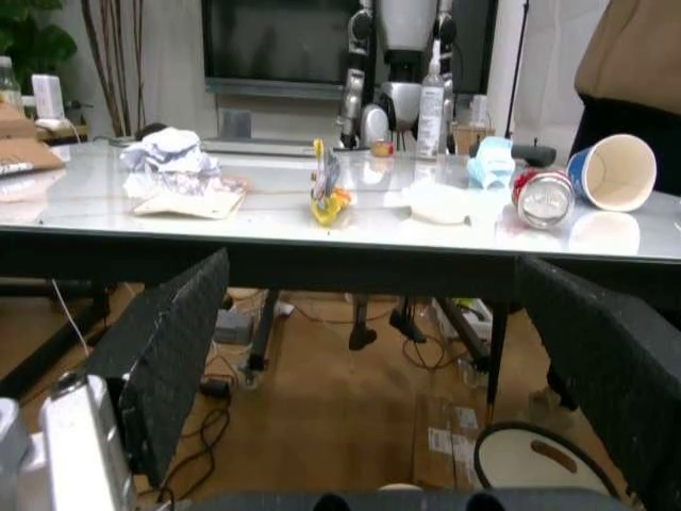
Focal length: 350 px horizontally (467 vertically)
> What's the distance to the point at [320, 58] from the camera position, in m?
~2.448 m
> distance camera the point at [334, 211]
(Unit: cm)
~36.6 cm
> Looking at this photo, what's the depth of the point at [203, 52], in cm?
~244.6 cm
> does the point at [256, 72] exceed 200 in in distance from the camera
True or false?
false
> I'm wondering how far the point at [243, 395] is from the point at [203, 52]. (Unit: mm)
~1920 mm
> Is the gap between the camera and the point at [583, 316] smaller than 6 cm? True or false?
false
